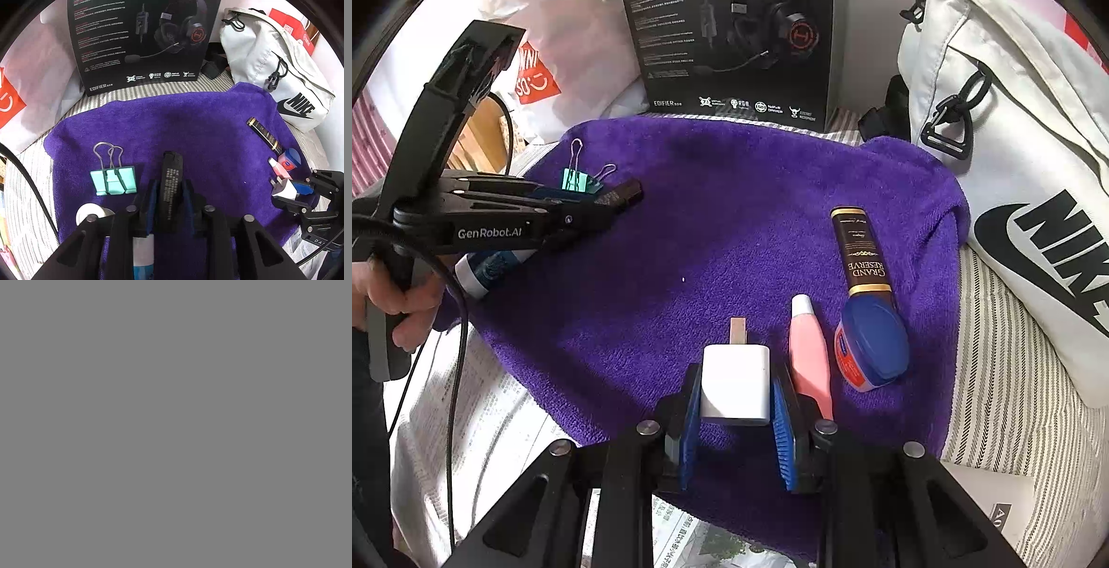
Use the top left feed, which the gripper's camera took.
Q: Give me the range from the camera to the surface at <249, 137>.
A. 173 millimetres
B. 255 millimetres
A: A
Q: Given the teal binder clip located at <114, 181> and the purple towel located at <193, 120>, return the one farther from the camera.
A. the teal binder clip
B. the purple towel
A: B
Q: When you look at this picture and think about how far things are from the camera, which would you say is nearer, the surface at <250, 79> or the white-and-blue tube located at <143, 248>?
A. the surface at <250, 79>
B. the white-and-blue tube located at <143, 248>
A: B
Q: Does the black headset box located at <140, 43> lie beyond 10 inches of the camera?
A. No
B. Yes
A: A
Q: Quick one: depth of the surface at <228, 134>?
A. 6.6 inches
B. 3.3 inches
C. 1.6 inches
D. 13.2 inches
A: A
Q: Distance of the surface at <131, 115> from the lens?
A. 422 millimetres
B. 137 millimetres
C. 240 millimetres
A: B
